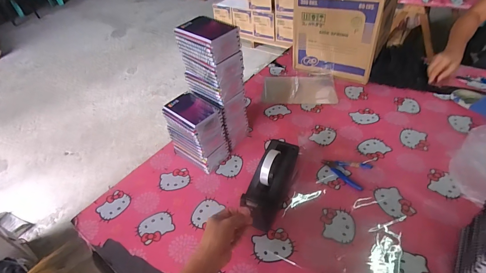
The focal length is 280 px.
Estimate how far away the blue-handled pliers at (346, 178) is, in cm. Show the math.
Edges: (322, 161), (372, 167)
Physical size across the view: about 13.1 cm
Size in pixels = sqrt((372 - 322)^2 + (167 - 161)^2) = 50 px
Distance from the camera = focal length * physical size / size in pixels = 280 * 13.1 / 50 = 73.4 cm
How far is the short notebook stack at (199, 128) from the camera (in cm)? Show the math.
Edges: (183, 93), (210, 173)
Physical size across the view: about 22.9 cm
Size in pixels = sqrt((210 - 183)^2 + (173 - 93)^2) = 84 px
Distance from the camera = focal length * physical size / size in pixels = 280 * 22.9 / 84 = 76.3 cm
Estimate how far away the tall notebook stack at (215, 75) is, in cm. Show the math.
Edges: (198, 16), (232, 150)
Physical size across the view: about 37.8 cm
Size in pixels = sqrt((232 - 198)^2 + (150 - 16)^2) = 138 px
Distance from the camera = focal length * physical size / size in pixels = 280 * 37.8 / 138 = 76.7 cm
